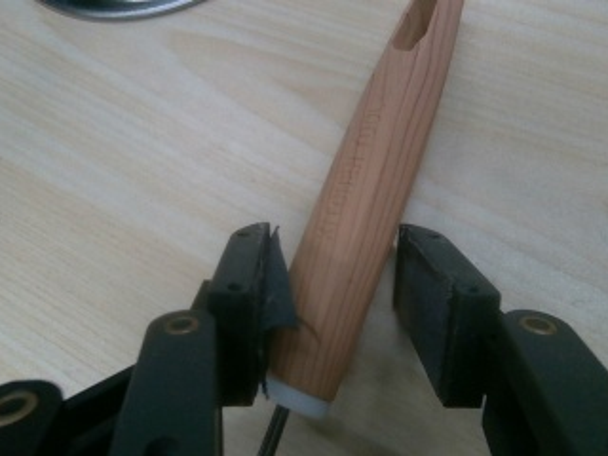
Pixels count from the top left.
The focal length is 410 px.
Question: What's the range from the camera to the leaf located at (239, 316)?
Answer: Leaf not found.

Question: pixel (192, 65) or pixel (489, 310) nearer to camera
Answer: Pixel (489, 310).

